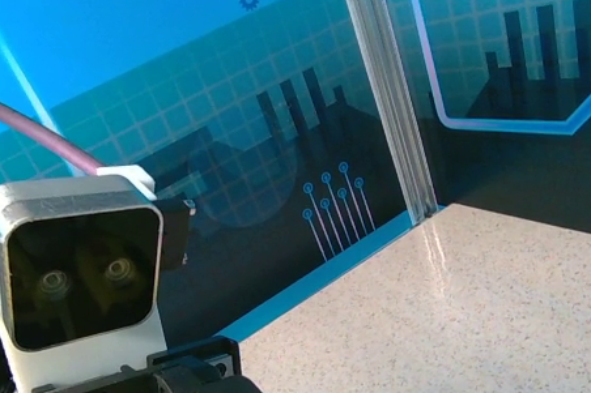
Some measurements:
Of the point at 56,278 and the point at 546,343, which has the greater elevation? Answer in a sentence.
It's the point at 56,278.
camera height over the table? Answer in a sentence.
The camera is at 42.6 cm.
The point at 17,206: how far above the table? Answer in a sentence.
It's 40.5 cm up.
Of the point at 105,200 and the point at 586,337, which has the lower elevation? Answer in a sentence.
It's the point at 586,337.
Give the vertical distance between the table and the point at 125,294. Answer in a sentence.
It's 36.7 cm up.
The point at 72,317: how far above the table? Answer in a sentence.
It's 36.8 cm up.
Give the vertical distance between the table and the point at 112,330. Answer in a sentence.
Its height is 35.6 cm.
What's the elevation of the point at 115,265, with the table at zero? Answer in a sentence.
It's 37.8 cm up.
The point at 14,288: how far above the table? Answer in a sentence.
Its height is 38.7 cm.
